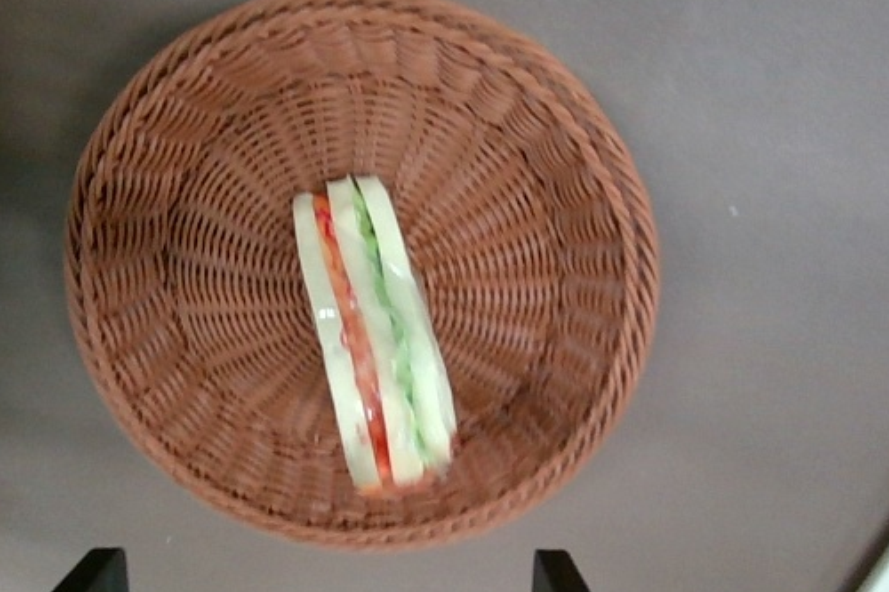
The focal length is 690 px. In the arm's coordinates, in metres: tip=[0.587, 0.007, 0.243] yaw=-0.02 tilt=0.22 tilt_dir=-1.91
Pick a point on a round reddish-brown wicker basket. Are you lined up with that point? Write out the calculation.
Round reddish-brown wicker basket: pixel (171, 171)
Spot straight below the gripper: (381, 328)
Gap right in the picture: about -0.112 m
Gap up in the picture: about 0.059 m
Picture right, in the arm's axes = (cos(yaw), sin(yaw)) = (cos(-0.02), sin(-0.02)) = (1.000, -0.020)
Picture up, in the arm's axes = (-sin(yaw), cos(yaw)) = (0.020, 1.000)
Move = gap right * picture right + gap up * picture up = -0.112 * (1.000, -0.020) + 0.059 * (0.020, 1.000) = (-0.111, 0.061) m
Goal = tip + move = (0.587, 0.007) + (-0.111, 0.061) = (0.476, 0.068) m
Distance to move = sqrt((-0.111)^2 + 0.061^2) = 0.127 m
Lined up (within 0.02 m)? 0.127 >= 0.02, so no
